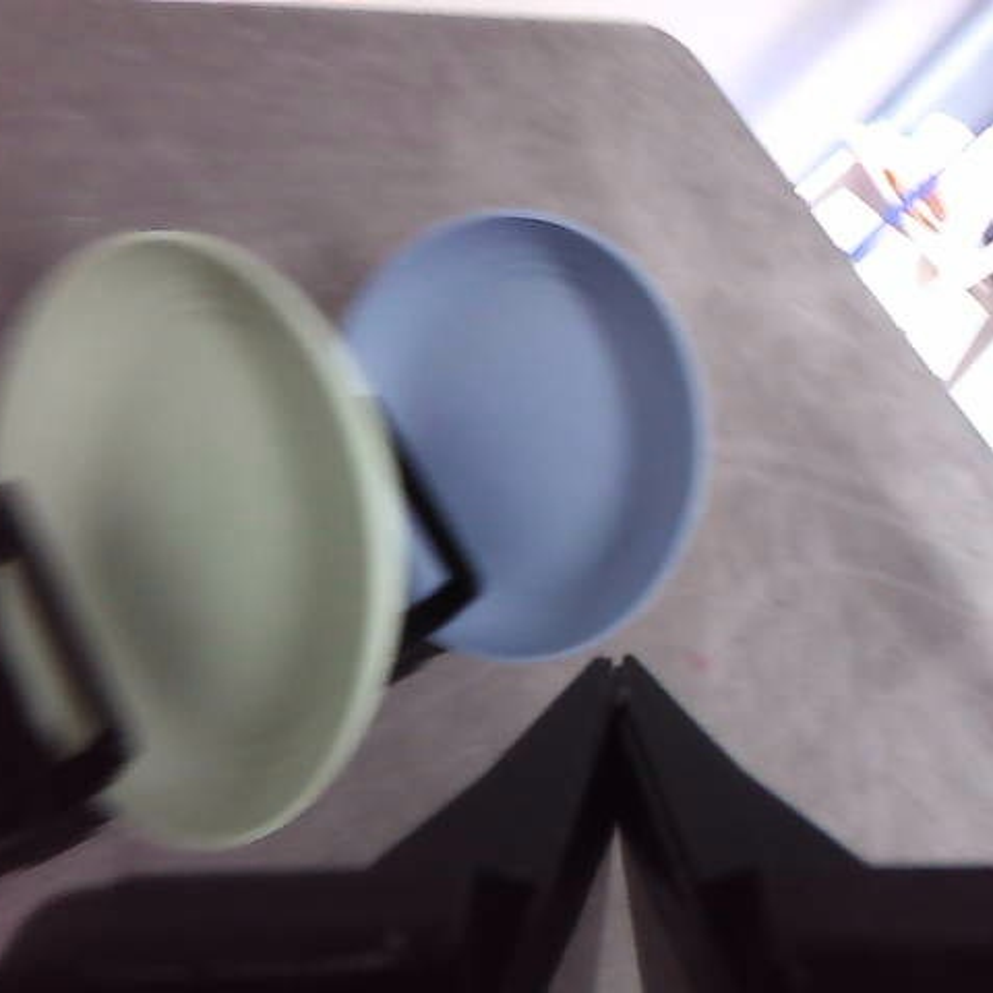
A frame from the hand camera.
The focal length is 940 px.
- Quick check: fingertips to the blue plate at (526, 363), along the approach axis, how far?
1. 31.0 cm
2. 54.8 cm
3. 96.9 cm
- 1
- How far do I shift left or right to line up with the blue plate?
1. 4.0 cm to the right
2. 4.0 cm to the left
- 2
